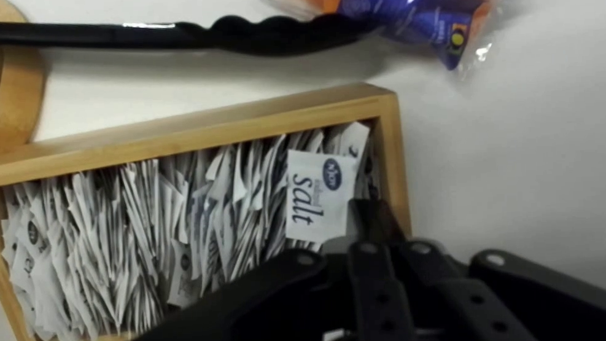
Depth estimate for the small tan box @ (x=176, y=131), please. Report lengths in centimetres. Digits only.
=> 17.4
I'm wondering how far the surface at (x=481, y=40) is from the salt packet @ (x=314, y=196). Report lengths in centimetres. Digits only.
=> 11.4
What's the depth to the salt packet @ (x=314, y=196), in centimetres? Digits only.
=> 18.2
30 cm — is the surface at (x=248, y=261) closer than that to the camera? True or false?
=> true
Which is nearer to us in this shot, the surface at (x=481, y=40) or the surface at (x=240, y=163)?
=> surface at (x=240, y=163)
Depth of the surface at (x=239, y=140) from the viewer, in centimetres? Digits only.
=> 17.3
